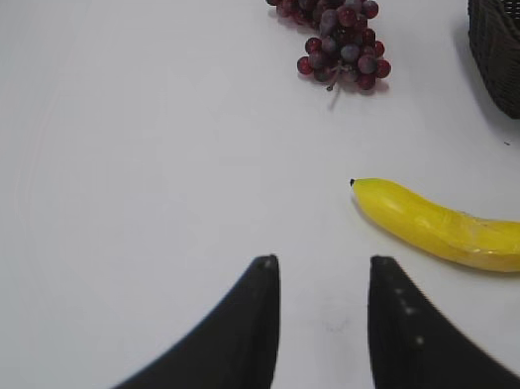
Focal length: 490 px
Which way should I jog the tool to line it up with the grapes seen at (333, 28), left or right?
right
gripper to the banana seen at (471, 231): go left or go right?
right
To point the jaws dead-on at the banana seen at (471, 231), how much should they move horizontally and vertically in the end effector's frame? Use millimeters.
103 mm to the right and 90 mm down
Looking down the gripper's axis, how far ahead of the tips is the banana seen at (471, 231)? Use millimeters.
approx. 190 mm
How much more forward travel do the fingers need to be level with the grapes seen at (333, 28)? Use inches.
approx. 13.7 in
